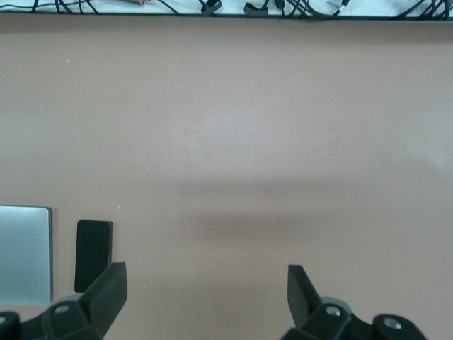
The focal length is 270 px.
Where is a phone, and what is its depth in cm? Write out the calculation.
Position in the image: (93, 253)
Edge pixels: (75, 255), (110, 257)
Size in pixels = sqrt((110 - 75)**2 + (257 - 255)**2) = 35 px
Real size ~ 7.4 cm
Depth = focal length * real size / size in pixels = 270 * 7.4 / 35 = 57.1 cm
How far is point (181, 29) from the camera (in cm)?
54.5
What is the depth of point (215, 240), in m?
0.571
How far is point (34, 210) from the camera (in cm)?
56.5
